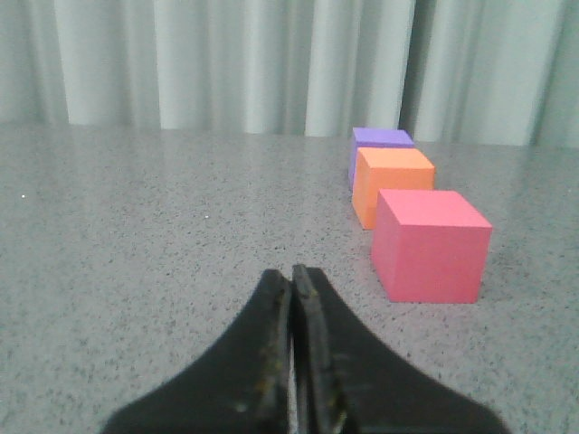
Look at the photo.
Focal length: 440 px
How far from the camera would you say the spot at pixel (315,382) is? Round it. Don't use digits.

Eight centimetres.

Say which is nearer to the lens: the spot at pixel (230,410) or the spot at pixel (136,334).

The spot at pixel (230,410).

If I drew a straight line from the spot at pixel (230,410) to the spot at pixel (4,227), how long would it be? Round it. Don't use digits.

Forty centimetres.

